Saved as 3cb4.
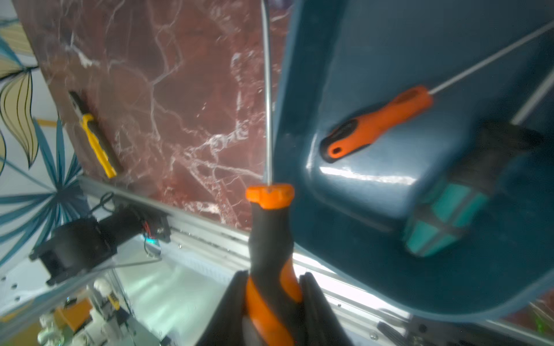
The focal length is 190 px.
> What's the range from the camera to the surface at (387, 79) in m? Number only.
0.149
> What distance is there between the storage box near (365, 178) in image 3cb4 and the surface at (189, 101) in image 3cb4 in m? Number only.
0.233
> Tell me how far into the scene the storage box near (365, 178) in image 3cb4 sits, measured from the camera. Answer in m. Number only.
0.181
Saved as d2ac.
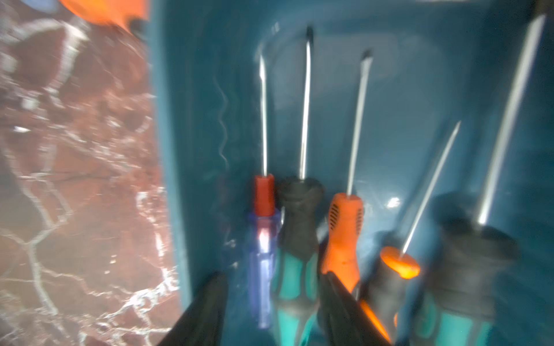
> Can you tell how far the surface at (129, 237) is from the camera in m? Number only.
0.170
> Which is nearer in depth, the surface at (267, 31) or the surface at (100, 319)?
surface at (267, 31)
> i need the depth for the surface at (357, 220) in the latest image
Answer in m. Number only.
0.111
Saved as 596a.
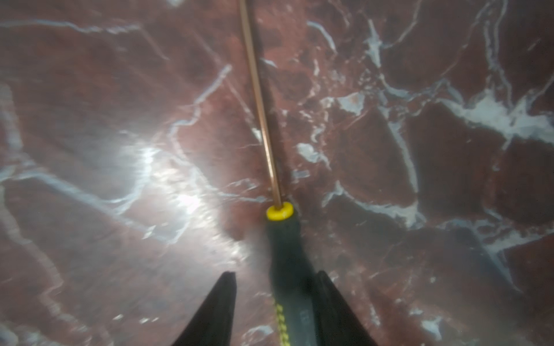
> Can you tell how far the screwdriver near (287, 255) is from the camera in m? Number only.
0.116
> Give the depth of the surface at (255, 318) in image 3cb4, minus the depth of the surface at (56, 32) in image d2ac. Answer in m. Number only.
-0.075
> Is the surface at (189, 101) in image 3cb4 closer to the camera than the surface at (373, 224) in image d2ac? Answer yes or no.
no
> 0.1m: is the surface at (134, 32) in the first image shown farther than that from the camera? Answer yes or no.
yes
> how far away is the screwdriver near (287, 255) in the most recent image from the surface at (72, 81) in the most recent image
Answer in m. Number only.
0.134
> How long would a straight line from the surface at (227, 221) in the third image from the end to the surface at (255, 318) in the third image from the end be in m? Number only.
0.252
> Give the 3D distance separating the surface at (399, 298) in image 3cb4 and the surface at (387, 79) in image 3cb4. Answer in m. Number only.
0.152
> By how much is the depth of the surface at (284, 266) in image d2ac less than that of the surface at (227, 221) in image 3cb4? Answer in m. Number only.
0.199
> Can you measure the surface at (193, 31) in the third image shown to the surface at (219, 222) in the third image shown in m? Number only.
0.088
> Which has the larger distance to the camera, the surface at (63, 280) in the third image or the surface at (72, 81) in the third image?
surface at (63, 280) in the third image
